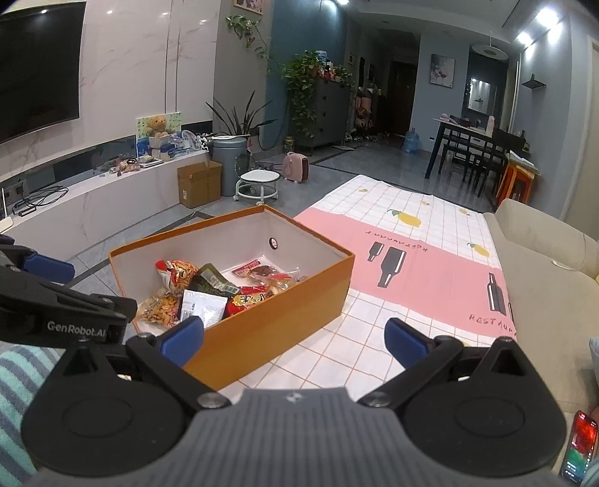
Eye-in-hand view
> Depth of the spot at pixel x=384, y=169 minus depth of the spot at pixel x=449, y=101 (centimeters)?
-74.9 cm
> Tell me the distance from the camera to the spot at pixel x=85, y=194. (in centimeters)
108.2 cm
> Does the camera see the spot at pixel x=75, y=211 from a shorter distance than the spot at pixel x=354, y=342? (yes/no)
no
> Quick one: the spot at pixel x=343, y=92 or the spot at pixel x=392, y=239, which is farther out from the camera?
the spot at pixel x=343, y=92
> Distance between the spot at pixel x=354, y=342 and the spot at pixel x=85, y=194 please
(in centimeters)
138.6 cm
